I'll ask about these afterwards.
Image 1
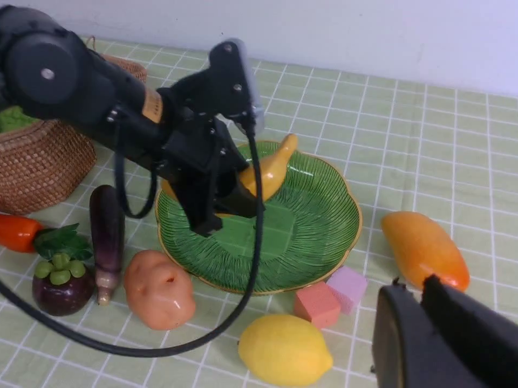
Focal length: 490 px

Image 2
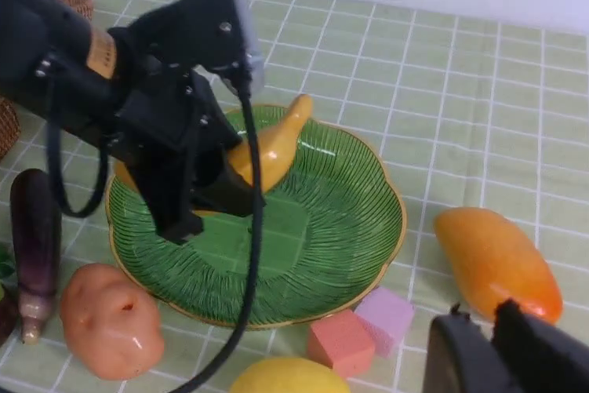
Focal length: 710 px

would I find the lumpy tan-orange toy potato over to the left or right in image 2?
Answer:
left
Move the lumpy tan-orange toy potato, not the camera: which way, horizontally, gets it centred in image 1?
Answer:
right
